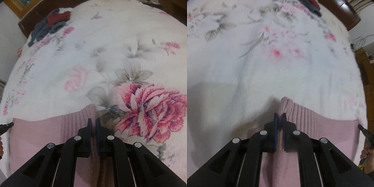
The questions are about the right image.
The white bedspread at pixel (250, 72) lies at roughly 13.2 cm from the camera.
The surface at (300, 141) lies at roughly 6.1 cm from the camera.
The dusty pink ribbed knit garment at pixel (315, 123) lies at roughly 17.3 cm from the camera.
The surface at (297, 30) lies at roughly 23.7 cm from the camera.
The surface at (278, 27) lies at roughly 19.3 cm from the camera.
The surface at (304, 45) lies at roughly 23.0 cm from the camera.
